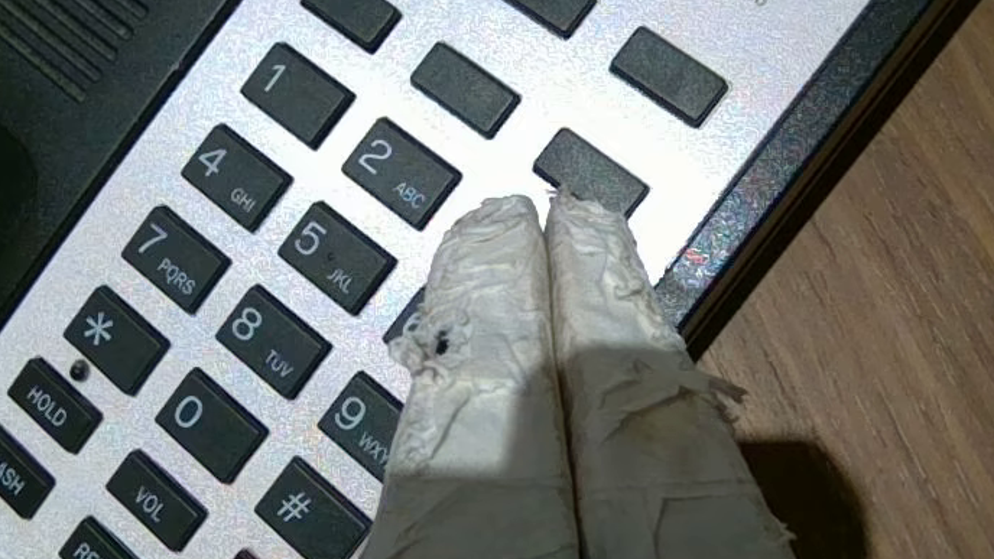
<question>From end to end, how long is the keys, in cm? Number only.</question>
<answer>1.5</answer>
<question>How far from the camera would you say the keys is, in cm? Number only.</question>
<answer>13.6</answer>
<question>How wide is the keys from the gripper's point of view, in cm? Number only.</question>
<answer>1.0</answer>
